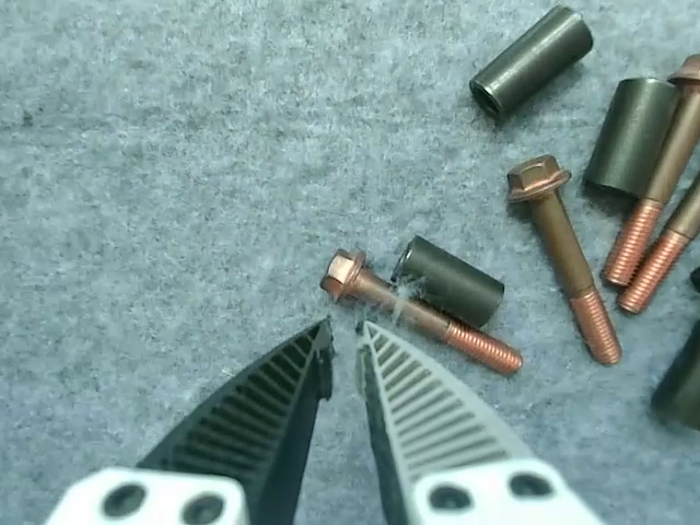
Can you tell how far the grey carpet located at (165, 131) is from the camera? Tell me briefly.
Along the camera's viewing axis, the grey carpet located at (165, 131) is 17.7 centimetres out.

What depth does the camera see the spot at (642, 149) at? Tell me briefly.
The spot at (642, 149) appears at a camera distance of 15.3 centimetres.

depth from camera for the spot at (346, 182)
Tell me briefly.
The spot at (346, 182) appears at a camera distance of 17.4 centimetres.

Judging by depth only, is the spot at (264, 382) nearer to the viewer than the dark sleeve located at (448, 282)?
yes

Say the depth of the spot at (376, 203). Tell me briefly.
The spot at (376, 203) lies at roughly 17.4 centimetres from the camera.

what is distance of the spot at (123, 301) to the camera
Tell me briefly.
The distance from the camera to the spot at (123, 301) is 18.4 centimetres.

